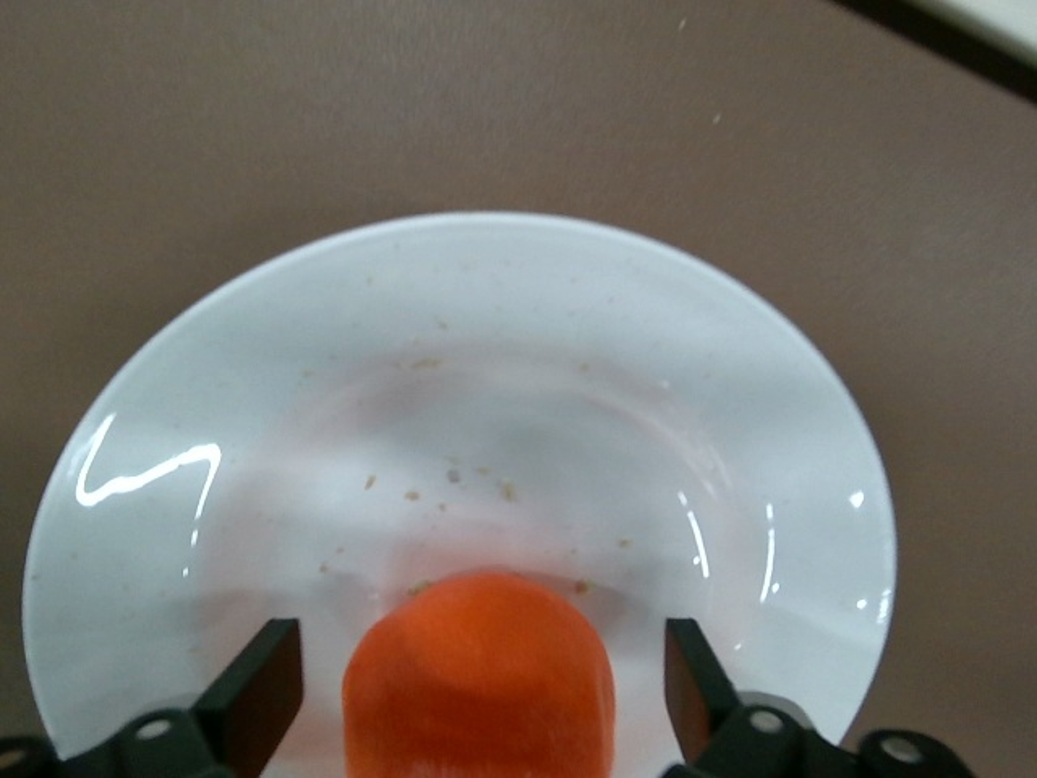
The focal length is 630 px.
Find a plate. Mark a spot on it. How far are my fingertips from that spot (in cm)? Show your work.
Where the fingertips would meet: pixel (484, 633), depth ≈ 16.4 cm
Plate: pixel (486, 324), depth ≈ 16.0 cm
Forward = object depth − fingertip depth = 16.0 − 16.4 = -0.4 cm
Right of the fingertips ≈ 0.1 cm
Down from the fingertips ≈ -8.0 cm
Distance = √(forward² + right² + down²) = √((-0.4)² + 0.1² + (-8.0)²) = 8.0 cm
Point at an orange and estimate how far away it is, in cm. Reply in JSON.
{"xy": [480, 681], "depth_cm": 14.0}
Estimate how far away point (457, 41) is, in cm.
15.4
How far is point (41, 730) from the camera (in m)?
0.196
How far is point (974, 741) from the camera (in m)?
0.246
